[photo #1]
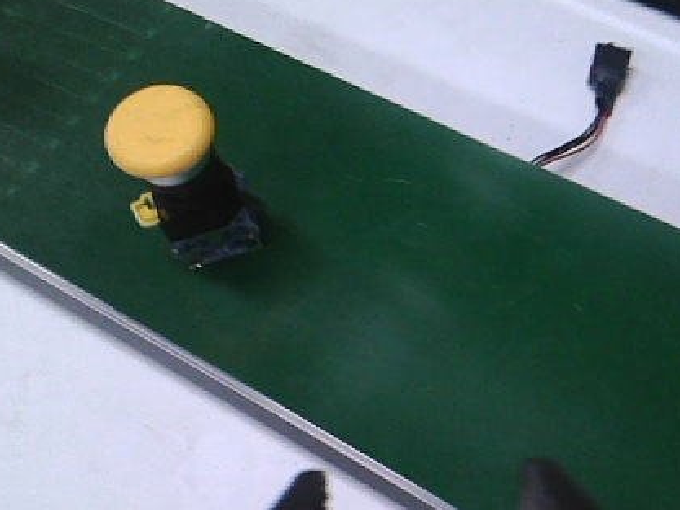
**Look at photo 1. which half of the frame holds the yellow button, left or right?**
Left

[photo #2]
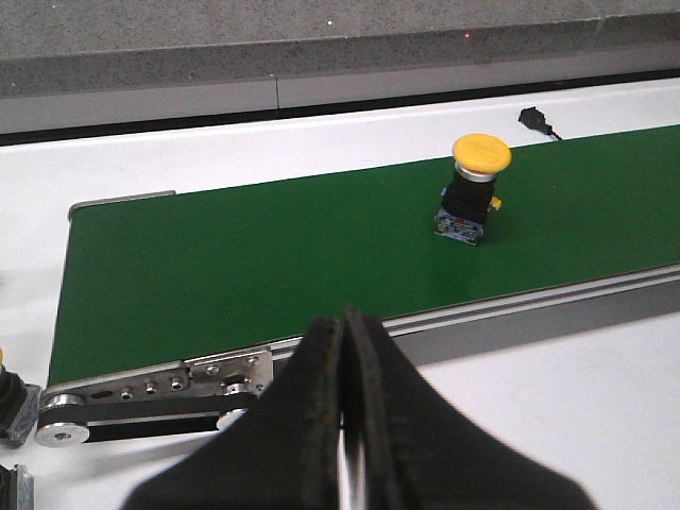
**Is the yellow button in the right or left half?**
Right

